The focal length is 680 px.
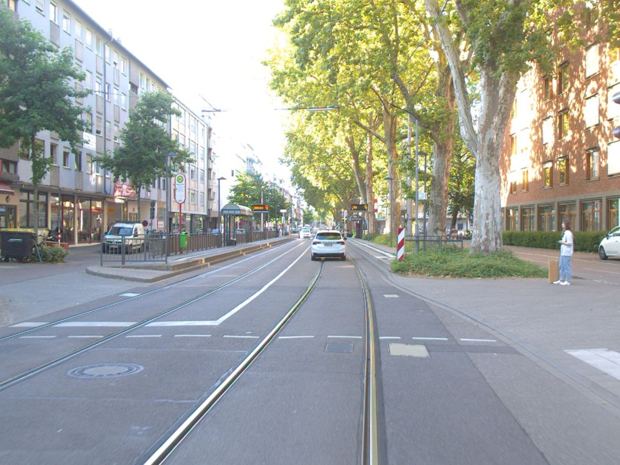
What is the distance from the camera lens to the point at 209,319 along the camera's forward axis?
38.1 ft

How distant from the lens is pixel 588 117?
135 ft

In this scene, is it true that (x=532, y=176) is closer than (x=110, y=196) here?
No

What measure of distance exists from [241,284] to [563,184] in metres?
33.5

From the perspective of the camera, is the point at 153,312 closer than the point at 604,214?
Yes

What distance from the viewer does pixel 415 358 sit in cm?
815

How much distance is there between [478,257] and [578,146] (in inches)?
1008

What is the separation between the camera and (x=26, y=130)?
26.9 m

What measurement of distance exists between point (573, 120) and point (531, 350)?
127 feet

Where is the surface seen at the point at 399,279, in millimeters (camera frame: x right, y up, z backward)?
(2610, -1301, -19637)

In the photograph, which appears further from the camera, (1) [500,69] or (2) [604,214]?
(2) [604,214]

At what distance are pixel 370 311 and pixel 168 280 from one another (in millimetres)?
8811

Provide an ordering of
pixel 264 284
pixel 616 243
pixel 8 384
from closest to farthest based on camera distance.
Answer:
pixel 8 384, pixel 264 284, pixel 616 243

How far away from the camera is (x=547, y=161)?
4904 cm

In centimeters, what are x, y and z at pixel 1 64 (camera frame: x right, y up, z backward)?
(-1218, 631, -2715)

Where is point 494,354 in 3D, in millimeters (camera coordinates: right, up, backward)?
(2357, -1477, -8560)

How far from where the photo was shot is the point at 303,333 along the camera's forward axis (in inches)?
394

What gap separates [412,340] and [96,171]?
143 feet

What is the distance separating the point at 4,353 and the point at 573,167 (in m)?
41.5

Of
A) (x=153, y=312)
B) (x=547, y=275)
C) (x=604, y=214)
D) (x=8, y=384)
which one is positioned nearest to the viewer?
(x=8, y=384)

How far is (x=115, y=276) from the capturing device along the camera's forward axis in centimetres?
1990

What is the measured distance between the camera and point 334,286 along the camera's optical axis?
59.6 feet

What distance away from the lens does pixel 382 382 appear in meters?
6.83
